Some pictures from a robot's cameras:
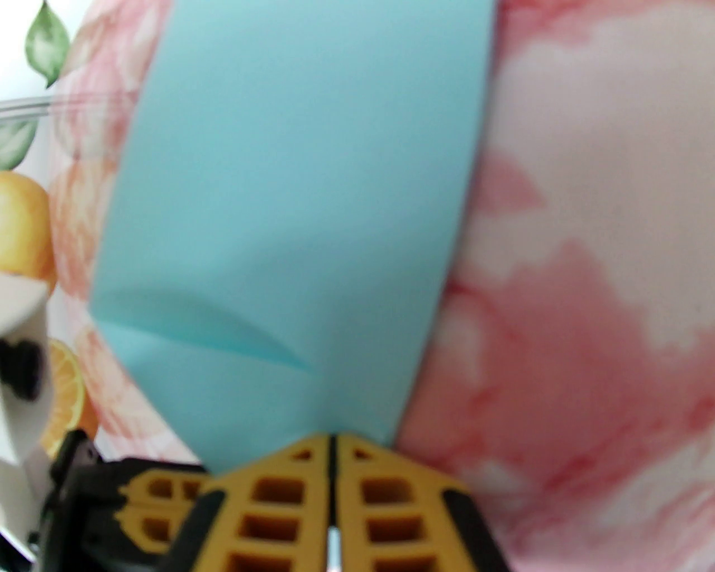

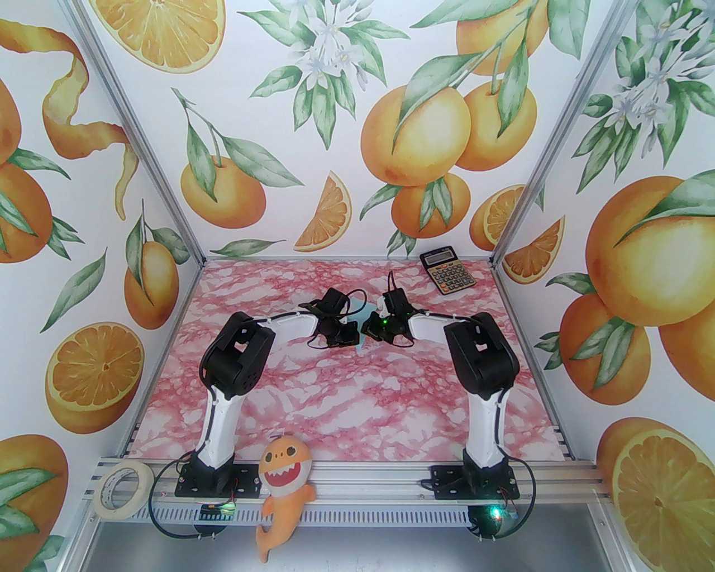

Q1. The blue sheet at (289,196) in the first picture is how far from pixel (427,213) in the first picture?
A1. 31 millimetres

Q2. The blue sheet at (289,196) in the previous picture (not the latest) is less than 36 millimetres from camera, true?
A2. no

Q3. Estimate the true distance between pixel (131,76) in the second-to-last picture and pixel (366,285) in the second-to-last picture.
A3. 167 millimetres

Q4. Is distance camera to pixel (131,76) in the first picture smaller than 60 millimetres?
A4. no

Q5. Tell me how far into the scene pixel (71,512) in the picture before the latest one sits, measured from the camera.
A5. 76 millimetres

